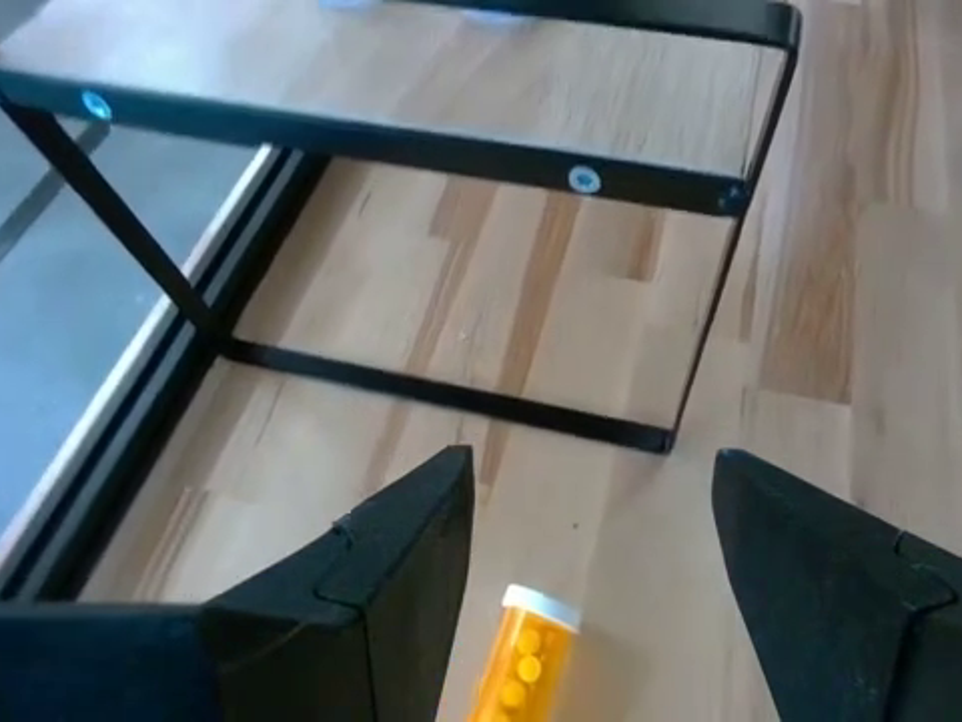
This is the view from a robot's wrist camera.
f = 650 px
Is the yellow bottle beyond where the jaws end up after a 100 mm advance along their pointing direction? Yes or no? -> No
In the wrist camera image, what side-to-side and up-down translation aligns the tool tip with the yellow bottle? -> Left: 13 mm, down: 95 mm
